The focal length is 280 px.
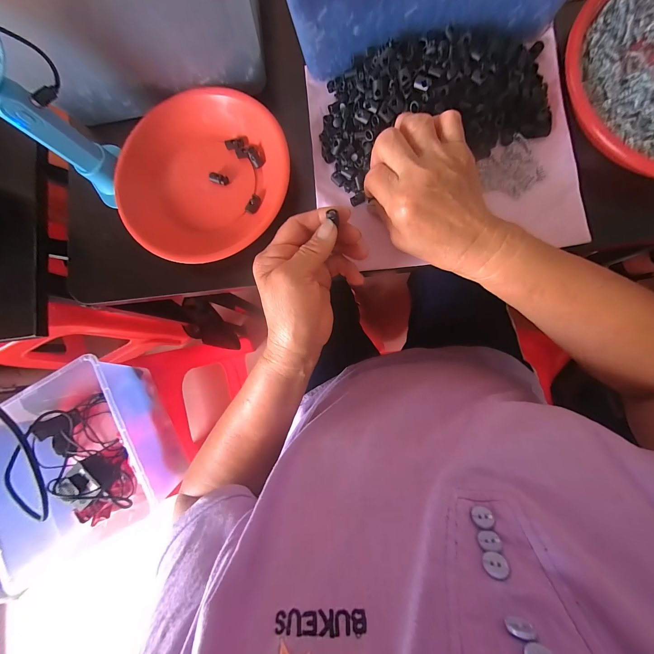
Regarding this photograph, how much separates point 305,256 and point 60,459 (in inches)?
30.87

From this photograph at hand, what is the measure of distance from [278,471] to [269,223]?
23.5 centimetres

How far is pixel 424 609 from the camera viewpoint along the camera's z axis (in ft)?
0.442

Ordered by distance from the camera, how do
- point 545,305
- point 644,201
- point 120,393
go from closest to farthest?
point 545,305
point 644,201
point 120,393

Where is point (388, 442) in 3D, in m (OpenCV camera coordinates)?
(0.049, 0.091, 0.217)

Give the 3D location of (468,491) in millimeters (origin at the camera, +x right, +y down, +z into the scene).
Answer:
(92, 107, 178)

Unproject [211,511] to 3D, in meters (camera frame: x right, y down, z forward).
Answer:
(-0.101, 0.162, 0.242)

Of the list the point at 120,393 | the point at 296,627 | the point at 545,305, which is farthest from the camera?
the point at 120,393

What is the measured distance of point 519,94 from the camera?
10.47 inches

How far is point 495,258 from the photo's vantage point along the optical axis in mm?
230

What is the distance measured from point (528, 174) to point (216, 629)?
428 millimetres

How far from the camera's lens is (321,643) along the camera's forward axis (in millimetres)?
136

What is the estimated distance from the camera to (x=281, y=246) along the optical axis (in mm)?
233

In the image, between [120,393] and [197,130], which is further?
[120,393]

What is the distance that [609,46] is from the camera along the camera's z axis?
27.1cm

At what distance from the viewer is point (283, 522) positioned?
0.613 feet

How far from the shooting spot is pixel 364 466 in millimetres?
203

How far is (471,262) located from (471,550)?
203mm

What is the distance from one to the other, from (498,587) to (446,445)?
0.259 ft

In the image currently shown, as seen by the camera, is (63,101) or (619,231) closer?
(63,101)

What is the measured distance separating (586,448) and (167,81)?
1.675 feet

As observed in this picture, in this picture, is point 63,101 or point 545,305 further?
point 63,101

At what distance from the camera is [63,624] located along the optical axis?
1.219 m
